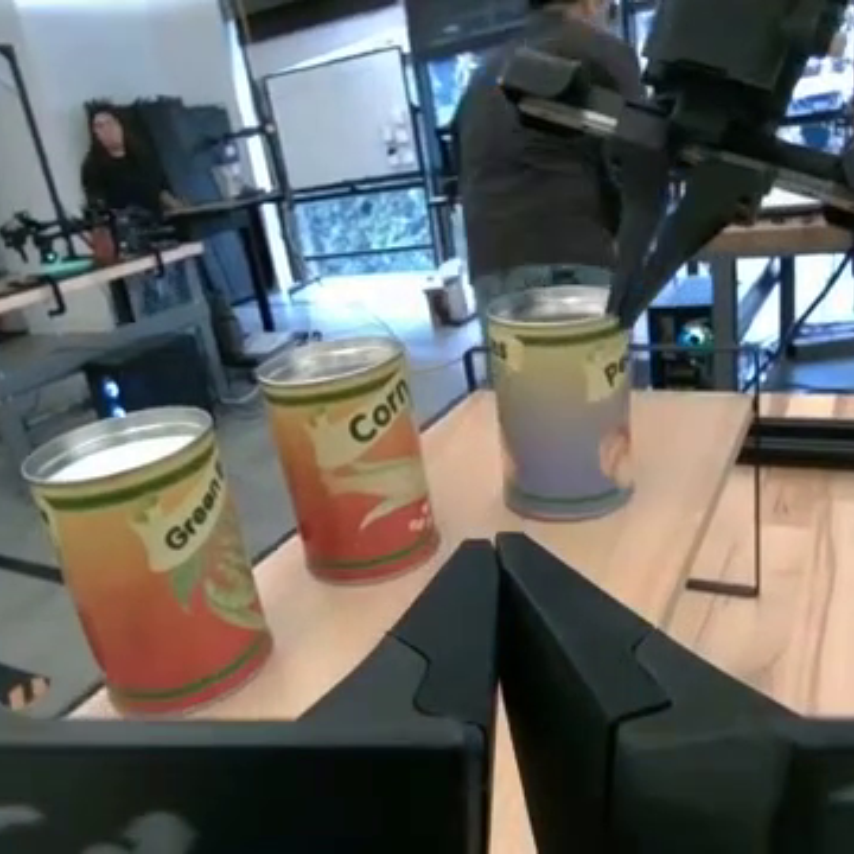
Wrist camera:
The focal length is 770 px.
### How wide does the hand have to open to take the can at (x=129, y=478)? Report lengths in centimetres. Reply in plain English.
A grasp on the can at (x=129, y=478) requires a jaw opening of about 6.2cm.

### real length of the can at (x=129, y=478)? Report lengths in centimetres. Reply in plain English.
At its longest, the can at (x=129, y=478) measures roughly 11.2cm.

